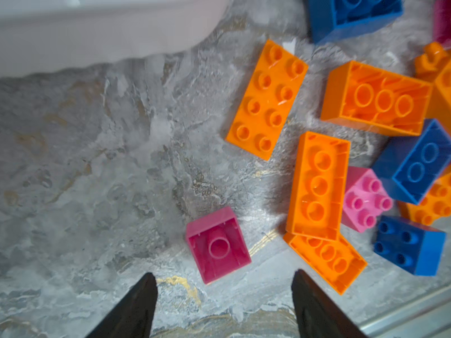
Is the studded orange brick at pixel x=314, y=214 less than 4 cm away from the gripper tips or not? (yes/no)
no
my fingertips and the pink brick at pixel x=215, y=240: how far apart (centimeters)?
3.0
